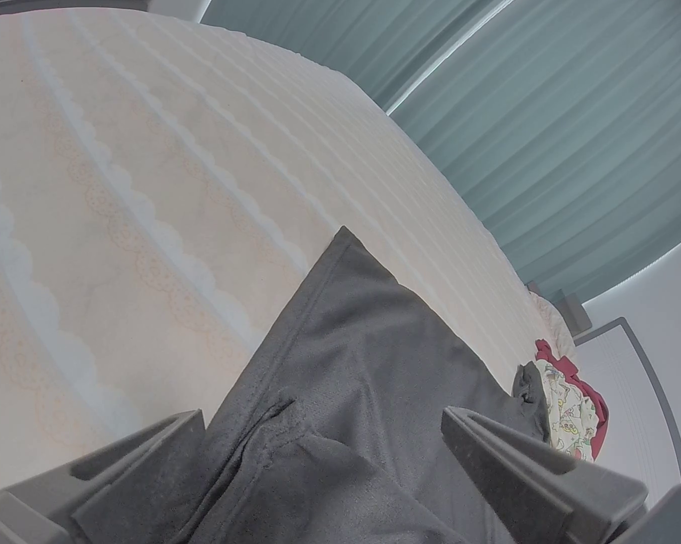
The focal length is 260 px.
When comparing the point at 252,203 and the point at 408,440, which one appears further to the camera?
the point at 252,203

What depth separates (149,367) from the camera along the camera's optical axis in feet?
0.308

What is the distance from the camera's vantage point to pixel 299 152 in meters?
0.306

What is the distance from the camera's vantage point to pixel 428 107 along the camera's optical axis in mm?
1290

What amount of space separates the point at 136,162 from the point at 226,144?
0.311ft

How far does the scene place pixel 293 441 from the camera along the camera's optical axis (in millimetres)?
116

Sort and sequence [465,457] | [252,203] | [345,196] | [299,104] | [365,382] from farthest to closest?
[299,104] → [345,196] → [252,203] → [365,382] → [465,457]

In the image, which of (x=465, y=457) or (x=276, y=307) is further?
(x=276, y=307)

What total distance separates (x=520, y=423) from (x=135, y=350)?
486 mm

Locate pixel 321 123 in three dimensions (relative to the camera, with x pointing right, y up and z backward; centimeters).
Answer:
(-3.1, 26.3, -42.7)

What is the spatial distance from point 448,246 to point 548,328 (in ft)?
3.525

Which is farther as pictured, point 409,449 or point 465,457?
point 409,449

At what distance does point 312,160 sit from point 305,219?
123mm

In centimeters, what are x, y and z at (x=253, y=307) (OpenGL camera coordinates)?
(-5.2, -2.1, -15.0)

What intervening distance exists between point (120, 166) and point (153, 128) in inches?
2.38

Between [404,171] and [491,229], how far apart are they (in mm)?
1156

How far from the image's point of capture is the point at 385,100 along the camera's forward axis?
4.418 ft

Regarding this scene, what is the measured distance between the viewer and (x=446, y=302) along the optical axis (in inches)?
14.01

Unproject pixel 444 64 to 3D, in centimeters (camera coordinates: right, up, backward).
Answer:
(57.2, 111.3, -113.9)

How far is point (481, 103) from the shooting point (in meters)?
1.174

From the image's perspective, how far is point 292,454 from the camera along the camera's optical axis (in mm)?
110

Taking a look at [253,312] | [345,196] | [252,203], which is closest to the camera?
[253,312]

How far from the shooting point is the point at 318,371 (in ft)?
0.501
